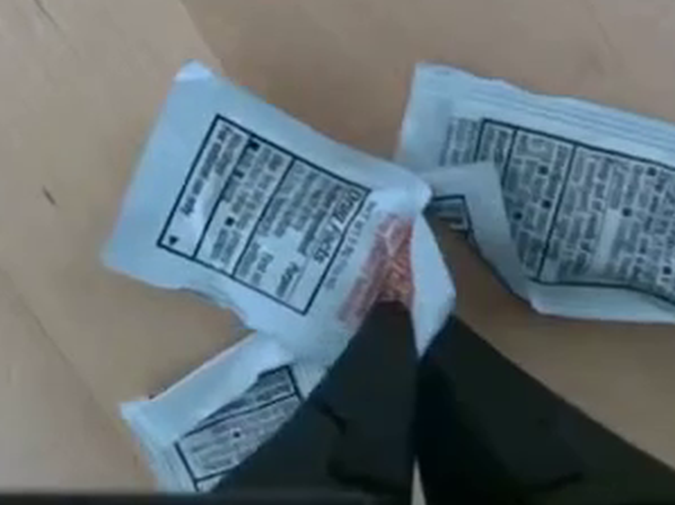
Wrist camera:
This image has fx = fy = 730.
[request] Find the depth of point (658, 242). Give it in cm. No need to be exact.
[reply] Estimated at 9 centimetres.
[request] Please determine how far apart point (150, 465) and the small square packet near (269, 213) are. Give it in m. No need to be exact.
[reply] They're about 0.04 metres apart.
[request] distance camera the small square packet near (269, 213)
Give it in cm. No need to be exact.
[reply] 10 centimetres or so.
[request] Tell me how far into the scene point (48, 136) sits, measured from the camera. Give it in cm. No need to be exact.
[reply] Approximately 10 centimetres.
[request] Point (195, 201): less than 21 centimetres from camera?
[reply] yes
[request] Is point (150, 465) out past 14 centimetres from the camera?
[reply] no
